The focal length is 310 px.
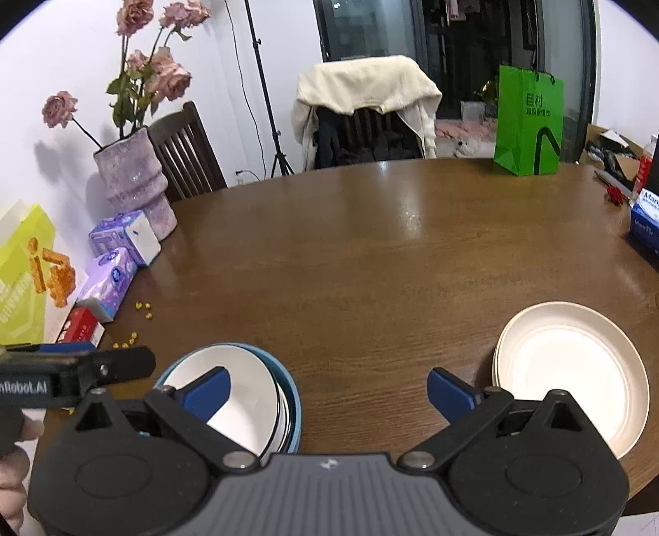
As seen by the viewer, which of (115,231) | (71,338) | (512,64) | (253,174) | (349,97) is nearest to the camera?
(71,338)

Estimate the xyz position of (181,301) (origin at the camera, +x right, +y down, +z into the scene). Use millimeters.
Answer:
(-234, 6, 441)

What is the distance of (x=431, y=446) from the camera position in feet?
0.20

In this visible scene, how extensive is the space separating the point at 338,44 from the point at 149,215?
1751 millimetres

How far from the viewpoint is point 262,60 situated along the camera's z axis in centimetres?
130.9

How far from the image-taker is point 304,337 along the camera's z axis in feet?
1.19

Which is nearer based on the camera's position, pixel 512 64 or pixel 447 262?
pixel 447 262

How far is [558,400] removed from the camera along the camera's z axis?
6.9 centimetres

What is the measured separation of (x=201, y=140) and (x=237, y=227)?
0.73 m

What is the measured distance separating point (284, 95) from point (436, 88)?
867 mm

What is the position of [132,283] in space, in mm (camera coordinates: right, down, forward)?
(-377, -27, 499)

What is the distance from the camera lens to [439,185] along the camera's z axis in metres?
0.59

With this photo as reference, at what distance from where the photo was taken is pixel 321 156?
52.03 inches

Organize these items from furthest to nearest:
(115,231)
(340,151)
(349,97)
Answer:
(340,151) > (349,97) > (115,231)

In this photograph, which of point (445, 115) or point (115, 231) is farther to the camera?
point (445, 115)

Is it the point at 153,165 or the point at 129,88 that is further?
the point at 153,165

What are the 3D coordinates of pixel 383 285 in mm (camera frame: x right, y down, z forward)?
(71, -16, 408)

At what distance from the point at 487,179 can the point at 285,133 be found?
1384 millimetres

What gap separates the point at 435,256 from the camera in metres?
0.43

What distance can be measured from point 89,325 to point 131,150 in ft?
1.09

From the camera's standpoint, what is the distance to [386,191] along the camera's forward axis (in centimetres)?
59.5

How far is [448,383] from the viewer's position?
10.7 cm

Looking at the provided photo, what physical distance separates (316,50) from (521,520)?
2.07m
